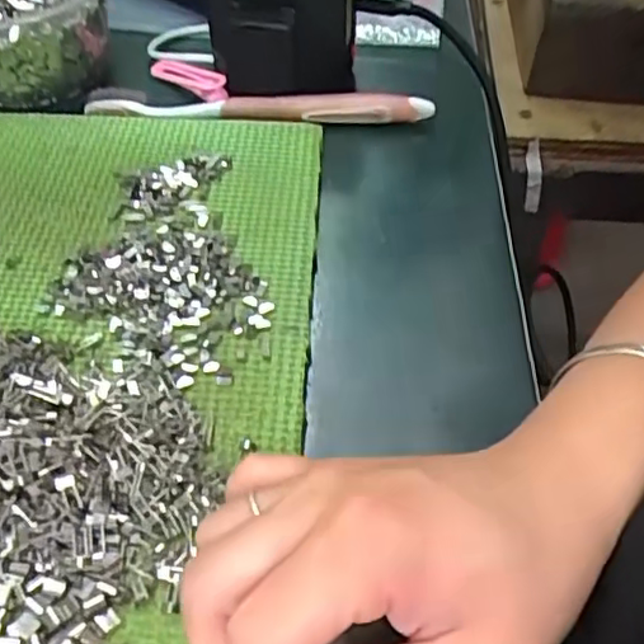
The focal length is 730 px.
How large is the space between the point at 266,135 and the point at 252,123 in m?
0.011

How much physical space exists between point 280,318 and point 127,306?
6.3 centimetres

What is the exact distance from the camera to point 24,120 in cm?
39.8

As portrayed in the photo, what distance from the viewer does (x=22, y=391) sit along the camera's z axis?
262mm

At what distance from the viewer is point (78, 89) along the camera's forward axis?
42.2 centimetres

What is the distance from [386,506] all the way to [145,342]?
151 mm

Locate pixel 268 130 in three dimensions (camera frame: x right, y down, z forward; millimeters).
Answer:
(-29, -103, 396)

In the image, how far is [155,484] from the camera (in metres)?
0.249

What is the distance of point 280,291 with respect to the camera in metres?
0.314

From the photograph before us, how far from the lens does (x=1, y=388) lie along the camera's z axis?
0.855 feet

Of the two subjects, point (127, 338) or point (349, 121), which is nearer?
point (127, 338)

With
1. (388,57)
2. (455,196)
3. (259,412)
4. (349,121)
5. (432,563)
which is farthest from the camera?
(388,57)

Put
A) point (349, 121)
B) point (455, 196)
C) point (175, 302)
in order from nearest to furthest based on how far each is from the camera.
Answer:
point (175, 302), point (455, 196), point (349, 121)

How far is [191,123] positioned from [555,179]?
0.210 meters

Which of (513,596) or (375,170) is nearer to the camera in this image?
(513,596)

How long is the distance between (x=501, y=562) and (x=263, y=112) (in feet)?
0.968

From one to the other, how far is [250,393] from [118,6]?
1.075 feet

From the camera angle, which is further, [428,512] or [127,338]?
[127,338]

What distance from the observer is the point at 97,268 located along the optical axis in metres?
0.312

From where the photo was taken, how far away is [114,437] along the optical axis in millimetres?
255

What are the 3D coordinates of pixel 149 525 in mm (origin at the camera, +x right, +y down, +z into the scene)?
(-57, 67, 239)

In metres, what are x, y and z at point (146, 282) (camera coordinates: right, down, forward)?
(-0.074, -0.016, 0.309)

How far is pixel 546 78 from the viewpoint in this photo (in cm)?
41.9
